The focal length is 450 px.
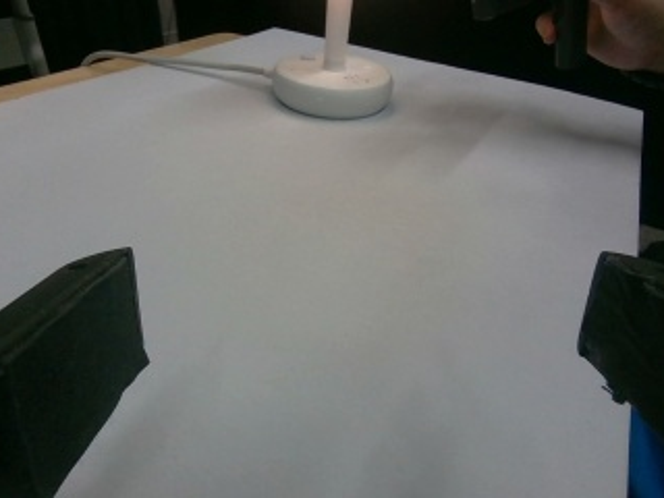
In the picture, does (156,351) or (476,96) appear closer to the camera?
(156,351)

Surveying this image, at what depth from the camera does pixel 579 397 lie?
0.197m

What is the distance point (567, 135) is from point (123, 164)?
390mm

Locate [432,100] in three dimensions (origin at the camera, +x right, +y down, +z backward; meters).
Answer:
(0.105, -0.156, -0.477)

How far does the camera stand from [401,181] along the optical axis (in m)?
0.334

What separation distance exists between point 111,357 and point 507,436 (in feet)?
0.513

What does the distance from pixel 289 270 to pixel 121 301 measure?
6.44 inches

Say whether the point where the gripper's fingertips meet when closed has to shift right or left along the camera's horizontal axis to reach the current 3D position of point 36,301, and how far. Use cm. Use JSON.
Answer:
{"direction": "left", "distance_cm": 5.2}

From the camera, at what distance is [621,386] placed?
0.083 metres

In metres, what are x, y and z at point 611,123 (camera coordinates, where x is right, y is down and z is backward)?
(0.283, -0.128, -0.464)

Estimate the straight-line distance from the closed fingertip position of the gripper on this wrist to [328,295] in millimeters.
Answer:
120

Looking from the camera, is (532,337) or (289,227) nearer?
(532,337)

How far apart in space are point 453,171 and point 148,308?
0.810 ft

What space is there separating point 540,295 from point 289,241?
5.61 inches

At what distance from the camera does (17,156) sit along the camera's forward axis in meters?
0.318

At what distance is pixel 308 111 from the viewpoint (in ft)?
1.363

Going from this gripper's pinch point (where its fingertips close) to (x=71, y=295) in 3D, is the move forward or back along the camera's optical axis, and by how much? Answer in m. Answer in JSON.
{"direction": "back", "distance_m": 0.043}

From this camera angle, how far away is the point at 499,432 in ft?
0.589

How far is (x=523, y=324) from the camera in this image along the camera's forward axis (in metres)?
0.229

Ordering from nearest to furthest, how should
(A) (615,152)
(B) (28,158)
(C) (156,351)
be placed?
(C) (156,351)
(B) (28,158)
(A) (615,152)

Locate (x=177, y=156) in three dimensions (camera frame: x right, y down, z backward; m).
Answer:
(-0.117, -0.070, -0.336)

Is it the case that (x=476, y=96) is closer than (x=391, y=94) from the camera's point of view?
No

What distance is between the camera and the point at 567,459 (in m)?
0.173

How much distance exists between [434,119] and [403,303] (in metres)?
0.261

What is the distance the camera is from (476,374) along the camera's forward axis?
201 millimetres

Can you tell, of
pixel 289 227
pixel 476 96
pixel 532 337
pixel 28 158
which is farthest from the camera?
pixel 476 96

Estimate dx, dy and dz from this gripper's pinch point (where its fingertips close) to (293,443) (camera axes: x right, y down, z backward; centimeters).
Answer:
(-2.0, 6.5, -5.4)
